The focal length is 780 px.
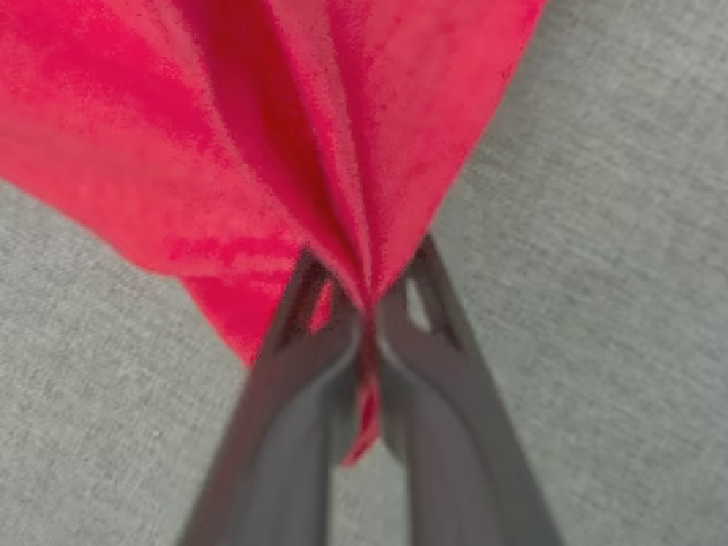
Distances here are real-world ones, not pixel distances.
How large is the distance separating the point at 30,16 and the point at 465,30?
0.082m

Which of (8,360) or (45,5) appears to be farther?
(8,360)

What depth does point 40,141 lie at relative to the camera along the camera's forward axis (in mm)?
148

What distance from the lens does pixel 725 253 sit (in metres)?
0.147

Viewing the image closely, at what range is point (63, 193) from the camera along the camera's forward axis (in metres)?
0.155

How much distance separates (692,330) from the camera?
0.493 ft

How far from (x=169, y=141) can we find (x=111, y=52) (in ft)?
0.064

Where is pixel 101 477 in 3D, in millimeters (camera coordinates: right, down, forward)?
(-57, 44, 172)

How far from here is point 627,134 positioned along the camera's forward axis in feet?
0.478

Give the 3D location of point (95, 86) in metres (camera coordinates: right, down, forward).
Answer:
(-0.051, -0.035, 0.142)

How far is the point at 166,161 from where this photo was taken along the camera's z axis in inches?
5.75

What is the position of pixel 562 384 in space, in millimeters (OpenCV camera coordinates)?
(38, 21, 154)

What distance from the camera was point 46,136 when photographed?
5.79 inches

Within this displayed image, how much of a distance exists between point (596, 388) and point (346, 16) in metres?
0.086

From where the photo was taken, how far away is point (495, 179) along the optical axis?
5.86 inches

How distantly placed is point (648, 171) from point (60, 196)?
0.116 m

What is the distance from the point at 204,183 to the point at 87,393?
0.054 m

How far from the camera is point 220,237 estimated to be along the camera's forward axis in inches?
5.90
